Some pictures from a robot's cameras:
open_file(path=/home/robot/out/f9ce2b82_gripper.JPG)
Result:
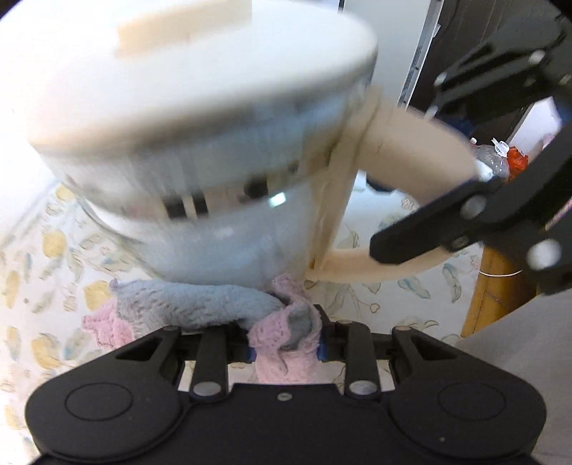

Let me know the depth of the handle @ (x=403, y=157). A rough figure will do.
7 cm, roughly.
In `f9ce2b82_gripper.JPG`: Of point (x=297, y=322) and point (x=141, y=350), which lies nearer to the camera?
Looks like point (x=141, y=350).
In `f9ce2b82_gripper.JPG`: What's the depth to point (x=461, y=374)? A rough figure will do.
It's roughly 5 cm from the lens.
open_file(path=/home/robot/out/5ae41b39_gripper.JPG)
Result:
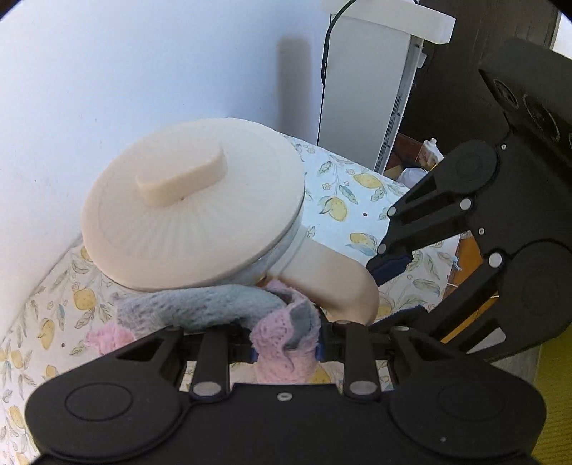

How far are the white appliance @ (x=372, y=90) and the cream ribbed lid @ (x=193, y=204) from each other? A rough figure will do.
Close to 49 cm.
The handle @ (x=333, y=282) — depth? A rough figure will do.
It's about 15 cm away.
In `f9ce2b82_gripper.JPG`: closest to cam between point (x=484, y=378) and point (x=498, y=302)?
Pretty sure it's point (x=484, y=378).
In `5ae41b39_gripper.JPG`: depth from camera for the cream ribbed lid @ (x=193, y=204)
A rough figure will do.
The depth is 13 cm.
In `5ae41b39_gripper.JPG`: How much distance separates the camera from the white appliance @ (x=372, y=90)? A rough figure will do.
Looks like 45 cm.
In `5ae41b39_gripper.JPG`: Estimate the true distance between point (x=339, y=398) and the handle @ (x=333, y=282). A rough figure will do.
That's roughly 9 cm.
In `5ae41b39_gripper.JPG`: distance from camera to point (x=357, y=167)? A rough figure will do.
Roughly 40 cm from the viewpoint.
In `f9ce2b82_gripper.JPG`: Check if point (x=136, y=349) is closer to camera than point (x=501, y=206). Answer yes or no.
no
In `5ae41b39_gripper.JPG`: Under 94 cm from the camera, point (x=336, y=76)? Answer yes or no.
yes
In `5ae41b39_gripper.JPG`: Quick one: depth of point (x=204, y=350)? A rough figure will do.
It's roughly 8 cm from the lens.
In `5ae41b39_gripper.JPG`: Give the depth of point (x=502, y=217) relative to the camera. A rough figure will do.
Depth: 9 cm.
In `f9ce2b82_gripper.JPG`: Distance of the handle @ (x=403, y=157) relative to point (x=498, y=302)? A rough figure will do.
Around 136 cm.
